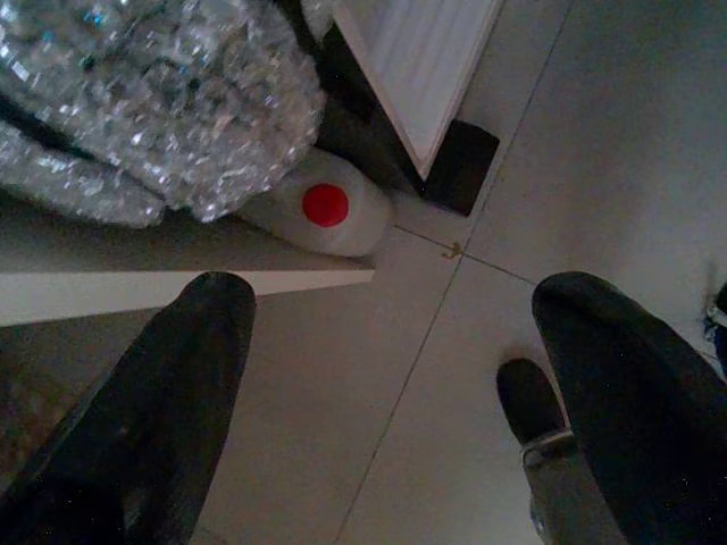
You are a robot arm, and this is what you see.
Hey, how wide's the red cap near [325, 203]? 5.1cm
